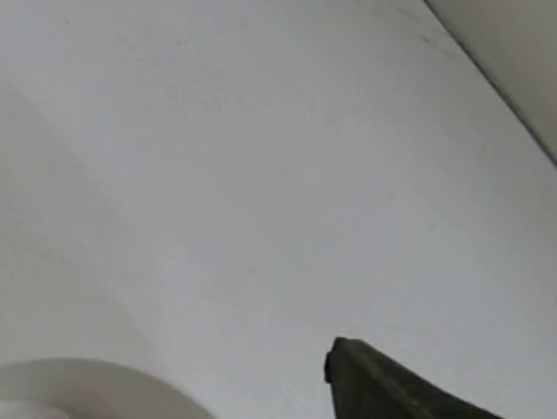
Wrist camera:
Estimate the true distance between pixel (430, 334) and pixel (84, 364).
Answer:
About 10.7 in
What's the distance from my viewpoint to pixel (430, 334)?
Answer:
About 17.0 in
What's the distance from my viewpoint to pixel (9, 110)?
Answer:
About 13.3 in
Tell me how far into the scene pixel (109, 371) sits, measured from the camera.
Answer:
About 8.3 in
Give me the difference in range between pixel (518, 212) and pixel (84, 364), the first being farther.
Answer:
About 12.7 in
